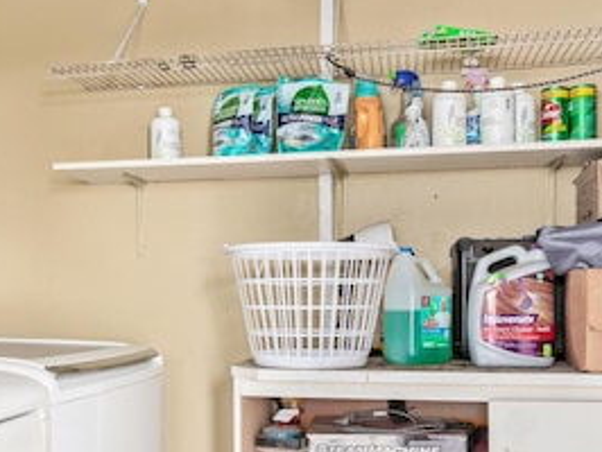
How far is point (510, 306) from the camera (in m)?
1.843
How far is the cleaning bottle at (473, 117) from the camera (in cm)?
216.2
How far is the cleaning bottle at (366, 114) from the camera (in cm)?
219.9
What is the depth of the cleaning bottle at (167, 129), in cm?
232.6
